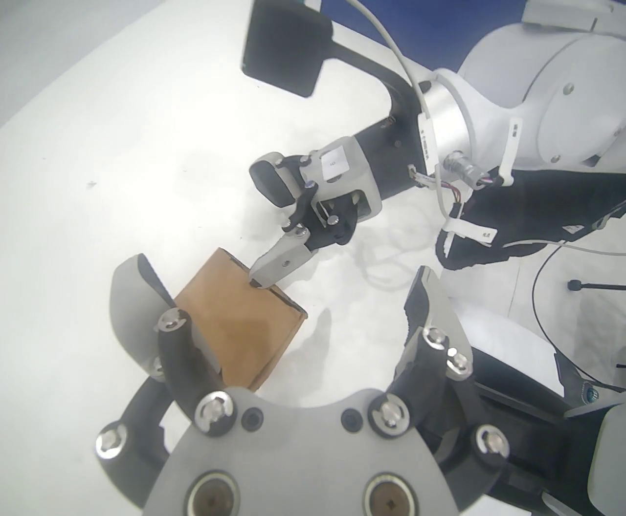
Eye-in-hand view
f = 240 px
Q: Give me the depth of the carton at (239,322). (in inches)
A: The carton at (239,322) sits about 6.5 inches away.
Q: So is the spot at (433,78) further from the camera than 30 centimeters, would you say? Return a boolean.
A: false
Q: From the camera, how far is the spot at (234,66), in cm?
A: I'd say 34.0 centimeters.
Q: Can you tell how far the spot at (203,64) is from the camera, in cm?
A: It's roughly 33.4 centimeters from the lens.
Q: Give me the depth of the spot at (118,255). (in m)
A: Maybe 0.244 meters.
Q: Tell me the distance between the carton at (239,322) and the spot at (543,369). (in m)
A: It comes to 0.873 meters.
